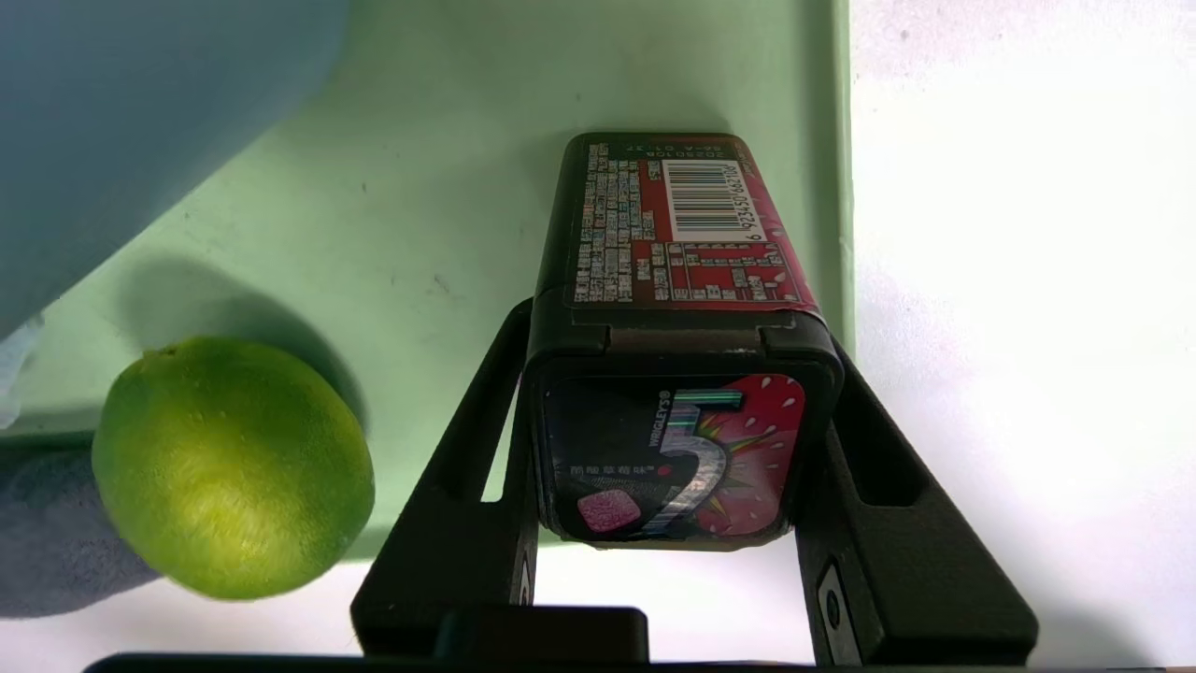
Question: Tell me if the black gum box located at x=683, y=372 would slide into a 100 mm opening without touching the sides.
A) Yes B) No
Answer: A) Yes

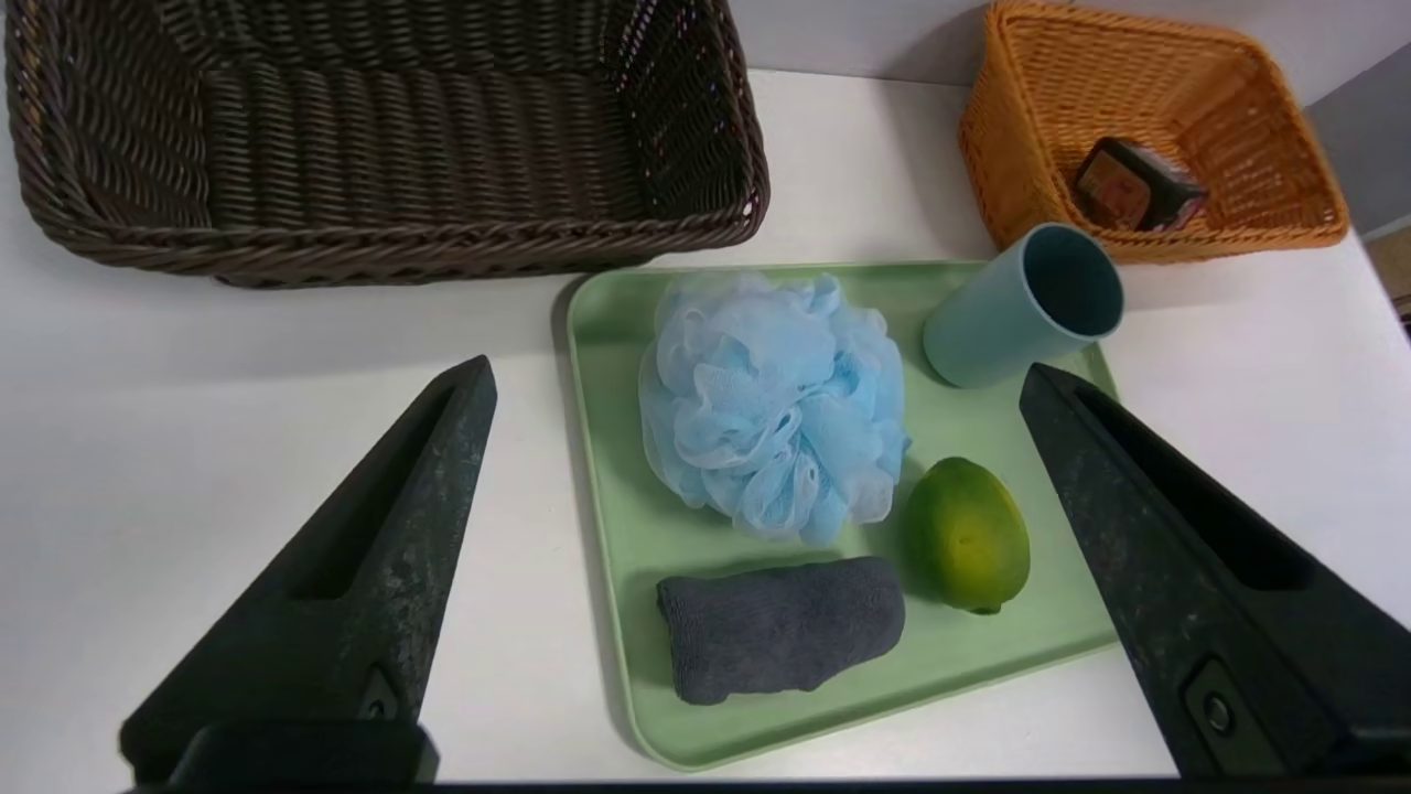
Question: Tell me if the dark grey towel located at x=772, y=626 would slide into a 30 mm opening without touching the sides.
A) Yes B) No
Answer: B) No

